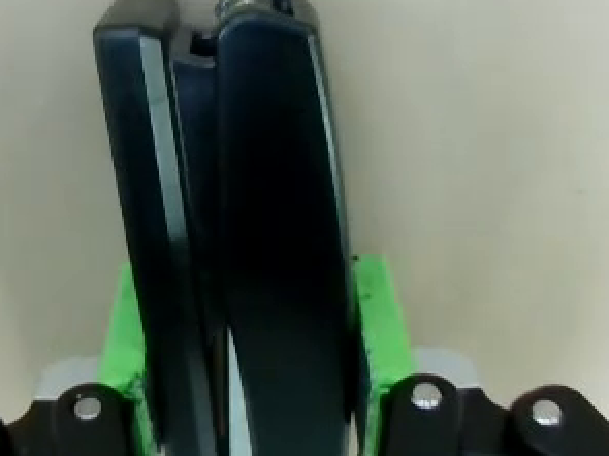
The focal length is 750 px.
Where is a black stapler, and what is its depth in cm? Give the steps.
Pixel: (234, 269)
Edge pixels: (136, 284), (350, 250)
Apparent span = √((350 − 136)² + (284 − 250)²) = 217 px
Physical span ≈ 3.5 cm
Distance = focal length × physical span ÷ apparent span = 750 × 3.5 ÷ 217 = 12.1 cm
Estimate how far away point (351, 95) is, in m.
0.15
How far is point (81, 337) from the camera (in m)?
0.17
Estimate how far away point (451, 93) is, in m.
0.15
